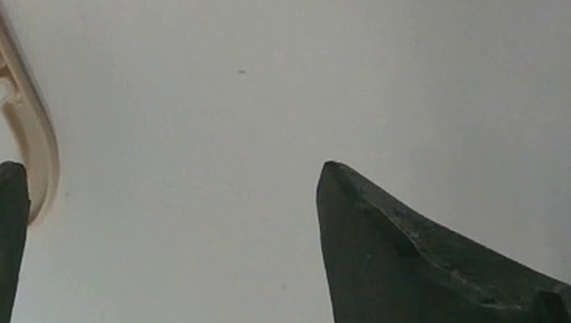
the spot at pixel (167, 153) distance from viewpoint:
250 mm
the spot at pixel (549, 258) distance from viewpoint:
211 mm
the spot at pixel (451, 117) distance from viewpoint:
209 mm
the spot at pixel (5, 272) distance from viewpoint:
123 mm
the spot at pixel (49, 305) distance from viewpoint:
295 mm
